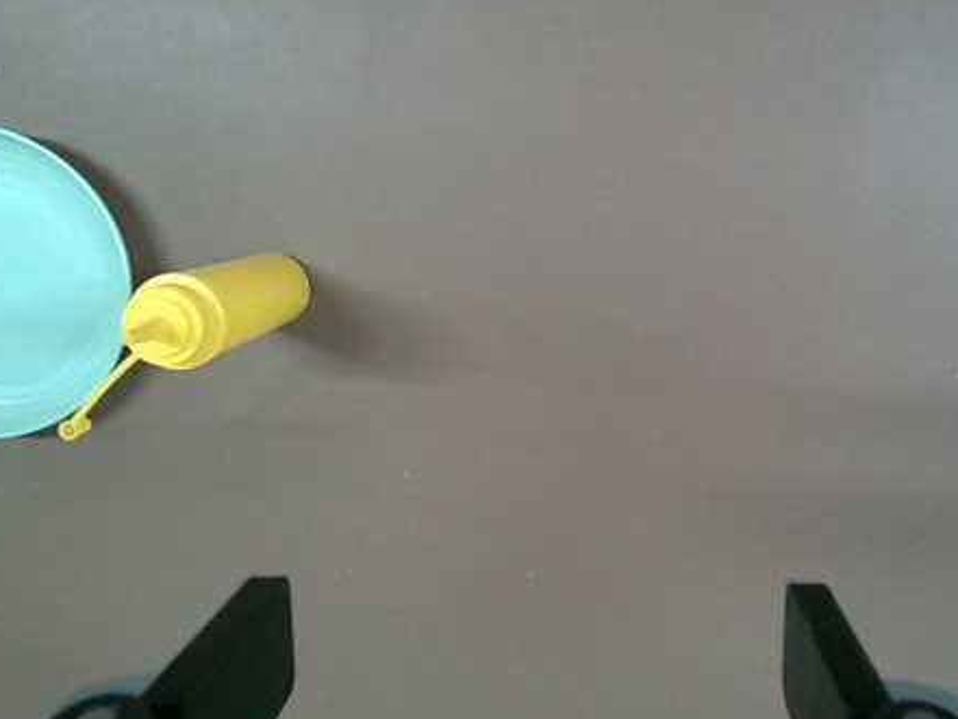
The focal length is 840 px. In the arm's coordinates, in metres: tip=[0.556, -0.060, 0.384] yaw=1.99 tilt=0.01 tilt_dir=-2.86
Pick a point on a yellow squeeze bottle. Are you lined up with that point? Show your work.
Yellow squeeze bottle: pixel (192, 313)
Where the gripper would land: (577, 323)
Error right in the picture: about -0.184 m
Error up in the picture: about 0.027 m
Picture right, in the arm's axes = (cos(yaw), sin(yaw)) = (cos(1.99), sin(1.99)) = (-0.407, 0.913)
Picture up, in the arm's axes = (-sin(yaw), cos(yaw)) = (-0.913, -0.407)
Move = error right * picture right + error up * picture up = -0.184 * (-0.407, 0.913) + 0.027 * (-0.913, -0.407) = (0.050, -0.179) m
Target = tip + move = (0.556, -0.060) + (0.050, -0.179) = (0.606, -0.239) m
Distance to move = sqrt(0.050^2 + (-0.179)^2) = 0.186 m
Lined up (within 0.02 m)? 0.186 >= 0.02, so no
